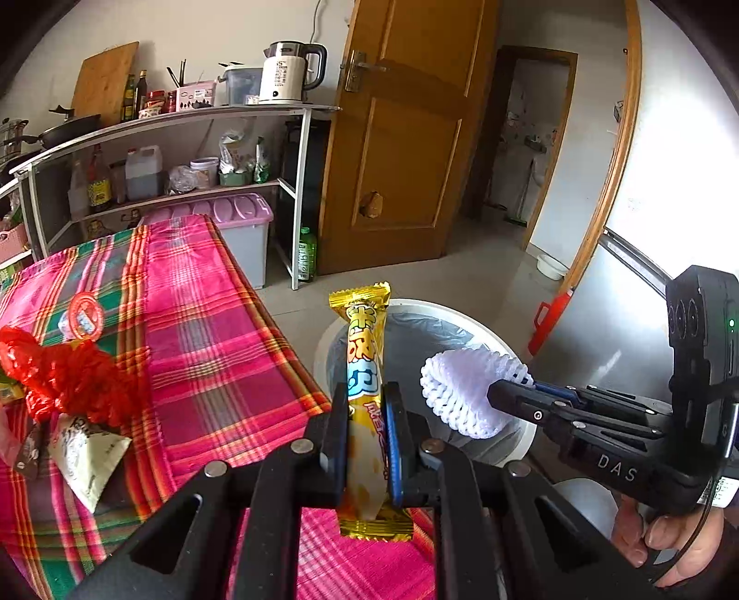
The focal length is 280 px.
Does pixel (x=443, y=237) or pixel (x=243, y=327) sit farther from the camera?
Pixel (x=443, y=237).
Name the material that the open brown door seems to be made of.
Wood
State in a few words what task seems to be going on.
Clearing trash into a bin
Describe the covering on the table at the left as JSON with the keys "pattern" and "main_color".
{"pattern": "plaid", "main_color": "pink"}
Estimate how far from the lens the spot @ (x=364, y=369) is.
About 0.111 metres.
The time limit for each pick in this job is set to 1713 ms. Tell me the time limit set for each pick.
The time limit for each pick is 1713 ms.
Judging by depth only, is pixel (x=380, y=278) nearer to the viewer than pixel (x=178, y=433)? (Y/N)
N.
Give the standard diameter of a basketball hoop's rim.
18 inches (about 46 cm)
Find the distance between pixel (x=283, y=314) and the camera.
About 1.023 metres.
